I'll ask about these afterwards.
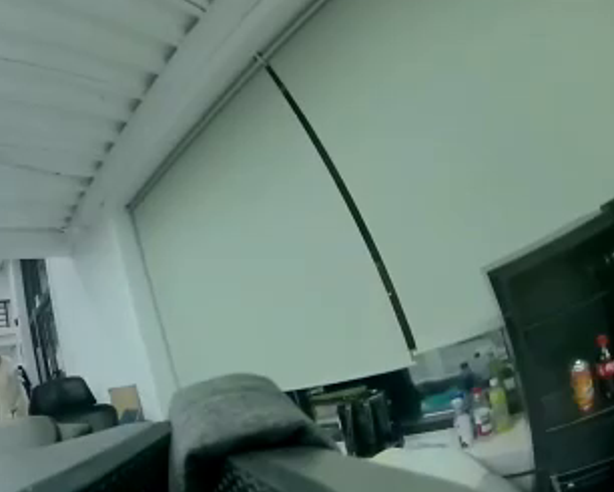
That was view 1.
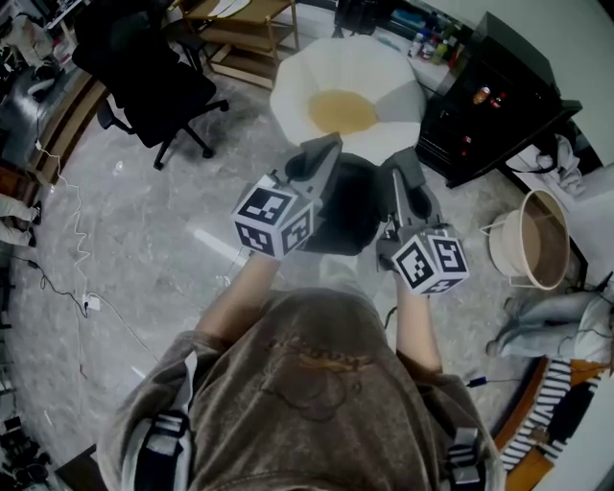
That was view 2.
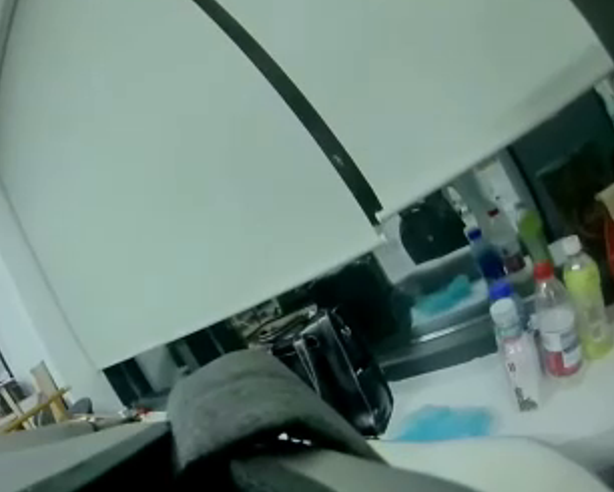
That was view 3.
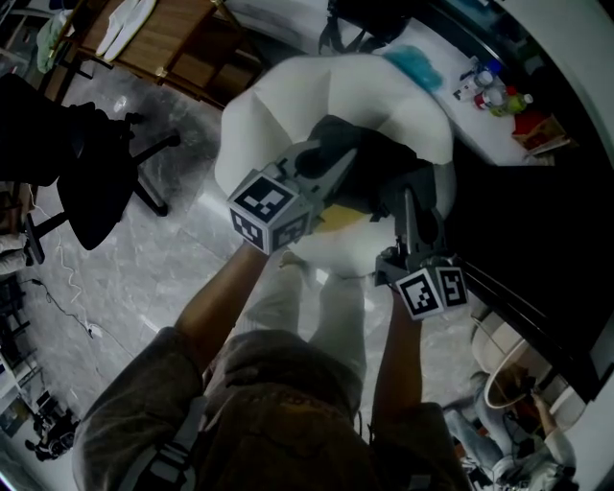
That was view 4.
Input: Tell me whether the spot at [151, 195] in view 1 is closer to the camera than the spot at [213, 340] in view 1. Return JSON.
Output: {"result": false}
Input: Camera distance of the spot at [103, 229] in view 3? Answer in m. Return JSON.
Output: {"result_m": 0.97}
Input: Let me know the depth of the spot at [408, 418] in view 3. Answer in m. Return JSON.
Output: {"result_m": 0.62}
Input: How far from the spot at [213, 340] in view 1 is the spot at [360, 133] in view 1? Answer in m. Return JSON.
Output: {"result_m": 1.51}
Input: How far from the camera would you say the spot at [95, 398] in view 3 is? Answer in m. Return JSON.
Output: {"result_m": 1.32}
